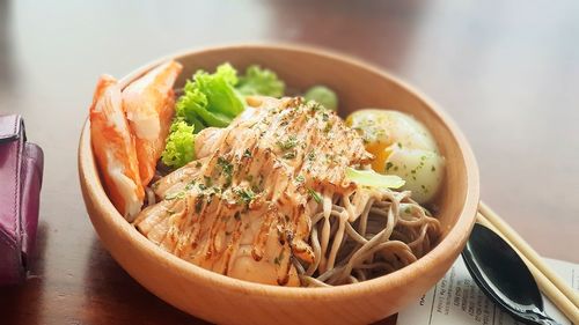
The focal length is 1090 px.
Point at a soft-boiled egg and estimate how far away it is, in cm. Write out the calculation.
Location: (401, 149)
Endpoints: (361, 110), (438, 189)
Apparent size = sqrt((438 - 361)^2 + (189 - 110)^2) = 110 px
True size: about 5.7 cm
Depth = focal length * true size / apparent size = 1090 * 5.7 / 110 = 56.5 cm
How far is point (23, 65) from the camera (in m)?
0.654
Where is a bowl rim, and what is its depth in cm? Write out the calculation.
Location: (277, 289)
Endpoints: (82, 182), (478, 196)
Apparent size = sqrt((478 - 82)^2 + (196 - 182)^2) = 396 px
True size: about 17.2 cm
Depth = focal length * true size / apparent size = 1090 * 17.2 / 396 = 47.3 cm
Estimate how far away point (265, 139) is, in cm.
50.9
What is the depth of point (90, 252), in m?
0.523
